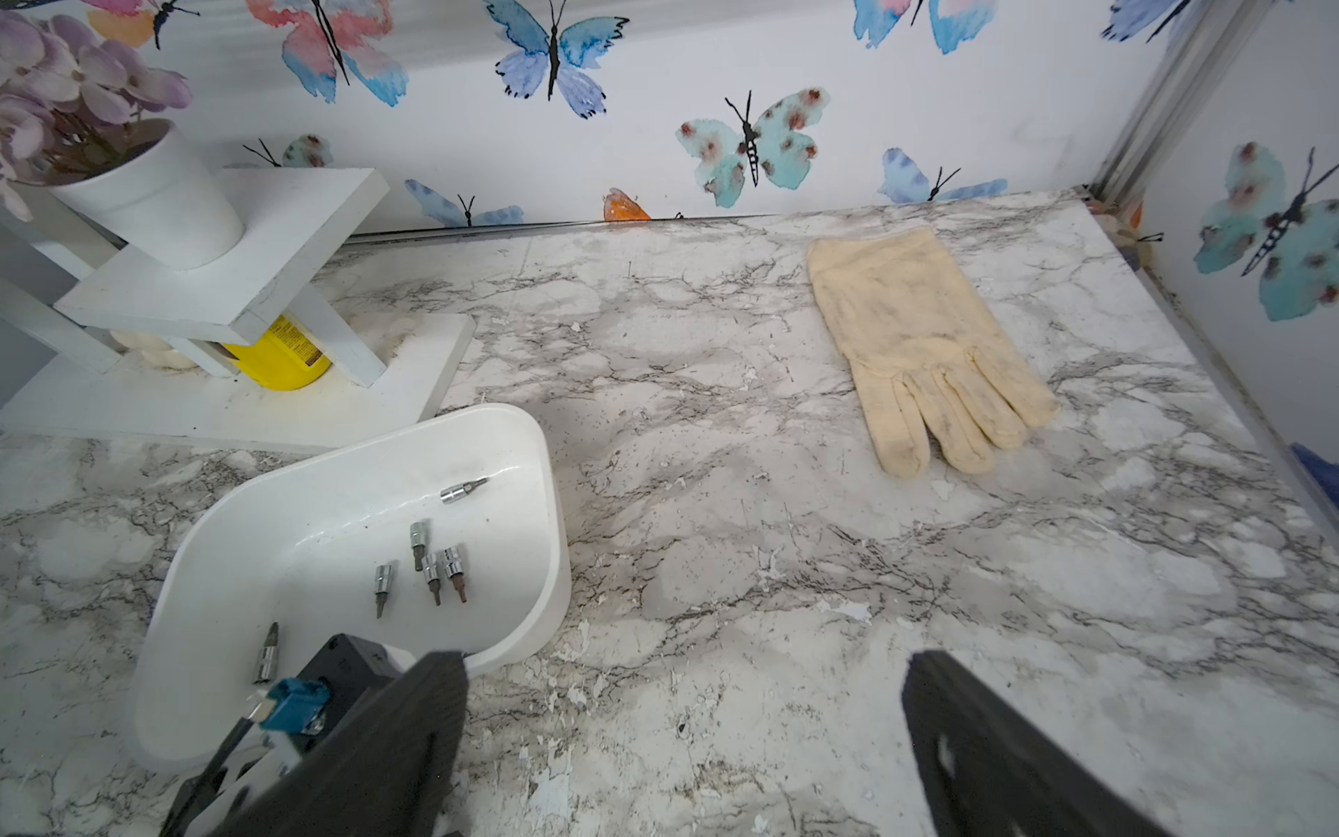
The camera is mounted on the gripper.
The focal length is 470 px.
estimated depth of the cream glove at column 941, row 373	36.9 cm
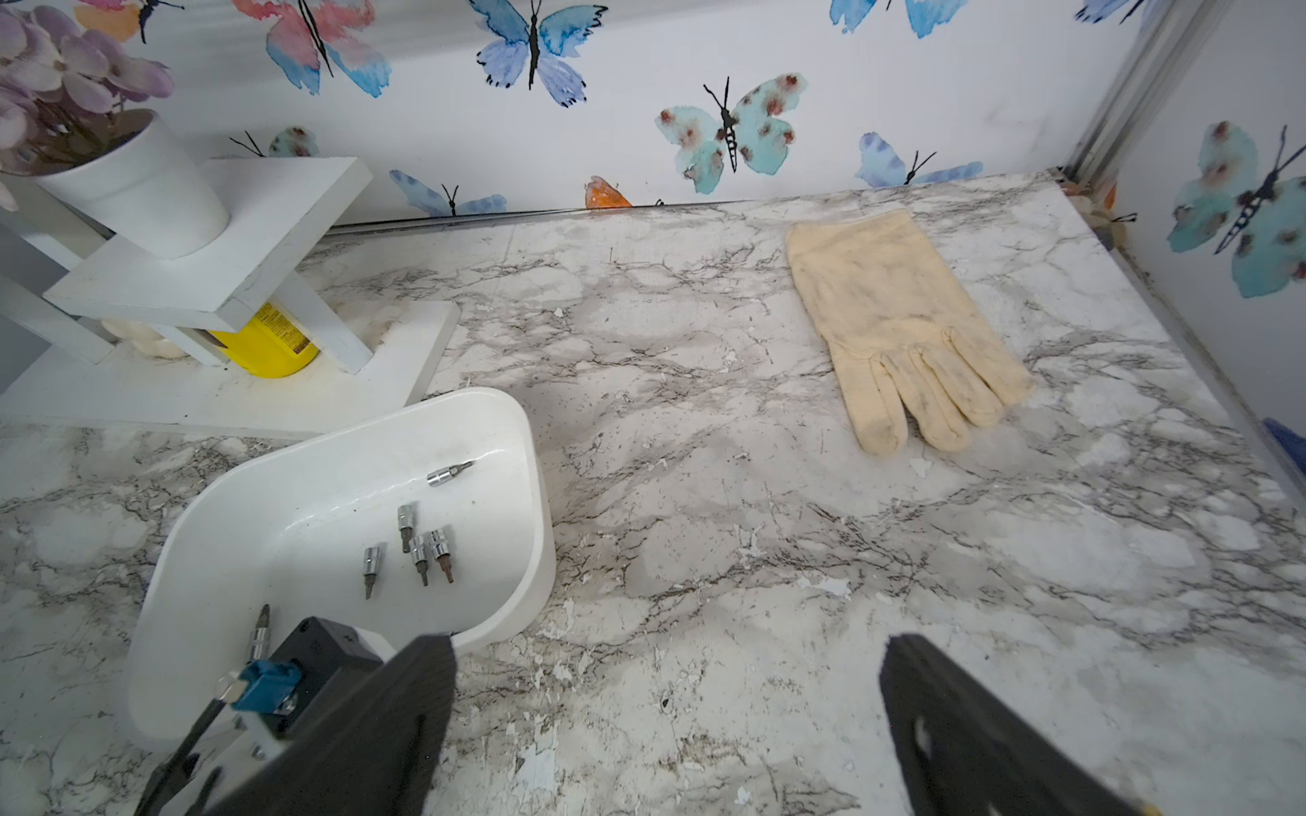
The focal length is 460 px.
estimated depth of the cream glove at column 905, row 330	37.7 cm
